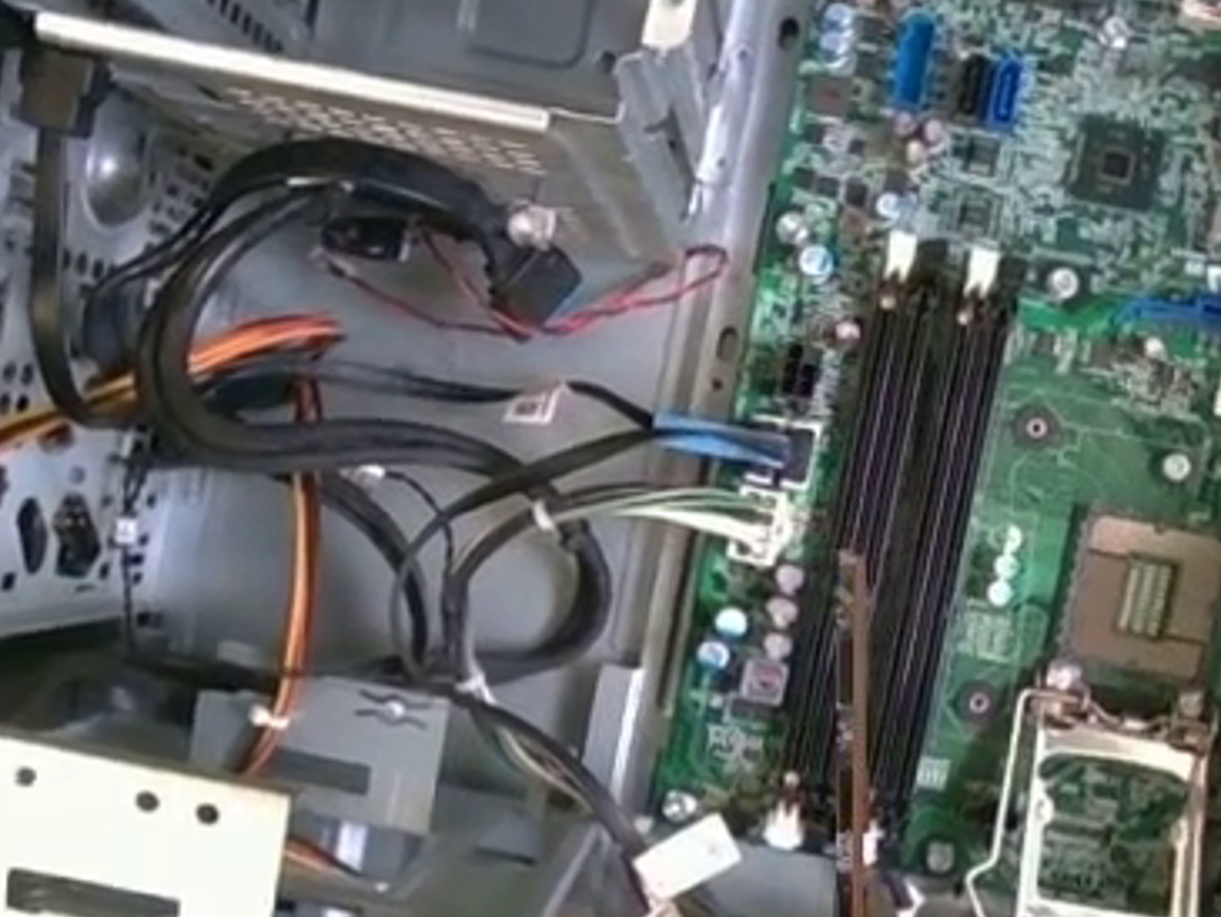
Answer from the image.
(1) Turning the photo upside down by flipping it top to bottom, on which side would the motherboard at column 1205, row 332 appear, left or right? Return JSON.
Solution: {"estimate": "right"}
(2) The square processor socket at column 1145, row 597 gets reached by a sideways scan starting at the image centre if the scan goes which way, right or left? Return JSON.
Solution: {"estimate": "right"}
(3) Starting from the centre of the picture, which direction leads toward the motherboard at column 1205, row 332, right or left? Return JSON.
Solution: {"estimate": "right"}
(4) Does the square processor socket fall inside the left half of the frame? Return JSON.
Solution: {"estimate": "no"}
